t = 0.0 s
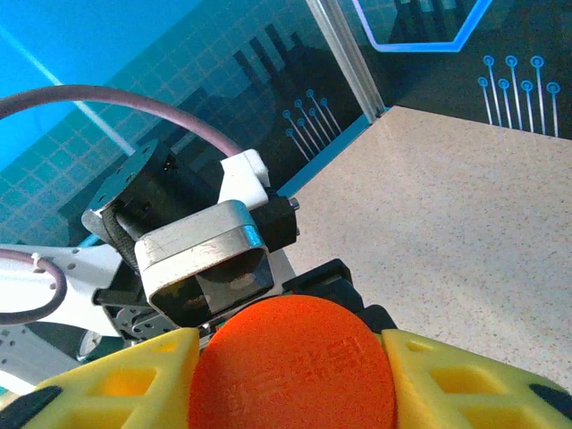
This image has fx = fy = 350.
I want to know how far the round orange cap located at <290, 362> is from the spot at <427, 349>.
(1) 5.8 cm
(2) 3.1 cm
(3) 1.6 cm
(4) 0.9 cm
2
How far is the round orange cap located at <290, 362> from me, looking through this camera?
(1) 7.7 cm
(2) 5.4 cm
1
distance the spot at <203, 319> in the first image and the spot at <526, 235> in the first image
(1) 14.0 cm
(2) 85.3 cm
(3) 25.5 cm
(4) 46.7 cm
4
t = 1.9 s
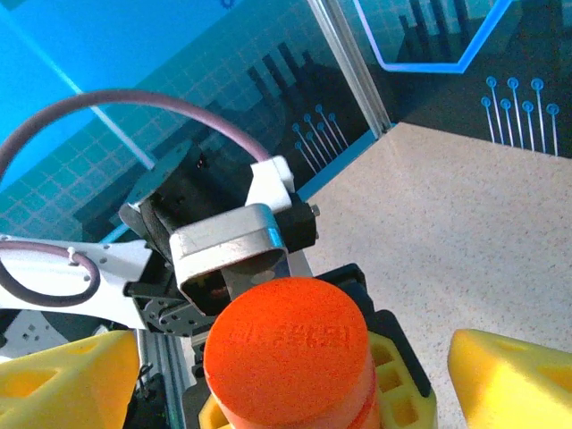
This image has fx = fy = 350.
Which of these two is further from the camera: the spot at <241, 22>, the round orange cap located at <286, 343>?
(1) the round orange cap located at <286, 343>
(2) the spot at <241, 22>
2
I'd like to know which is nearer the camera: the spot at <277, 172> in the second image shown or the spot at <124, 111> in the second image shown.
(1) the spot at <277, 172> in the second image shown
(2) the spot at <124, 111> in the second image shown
1
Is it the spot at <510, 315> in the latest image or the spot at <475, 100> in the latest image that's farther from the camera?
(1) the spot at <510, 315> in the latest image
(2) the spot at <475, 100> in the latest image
2
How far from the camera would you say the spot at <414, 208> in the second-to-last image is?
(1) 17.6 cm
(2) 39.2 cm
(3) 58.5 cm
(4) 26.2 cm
3
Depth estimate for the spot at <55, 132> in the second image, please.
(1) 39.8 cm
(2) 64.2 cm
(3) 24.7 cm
2
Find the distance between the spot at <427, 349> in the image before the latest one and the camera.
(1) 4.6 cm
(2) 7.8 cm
2
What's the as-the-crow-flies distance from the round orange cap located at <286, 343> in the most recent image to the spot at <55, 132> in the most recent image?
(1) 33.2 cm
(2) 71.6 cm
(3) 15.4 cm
2
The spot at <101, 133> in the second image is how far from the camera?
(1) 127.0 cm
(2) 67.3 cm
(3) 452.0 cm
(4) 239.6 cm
2
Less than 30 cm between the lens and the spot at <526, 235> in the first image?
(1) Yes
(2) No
2
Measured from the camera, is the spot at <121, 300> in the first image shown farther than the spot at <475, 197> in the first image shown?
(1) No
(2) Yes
1
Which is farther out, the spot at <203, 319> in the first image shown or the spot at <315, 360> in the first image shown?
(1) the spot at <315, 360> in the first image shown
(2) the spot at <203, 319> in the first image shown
2
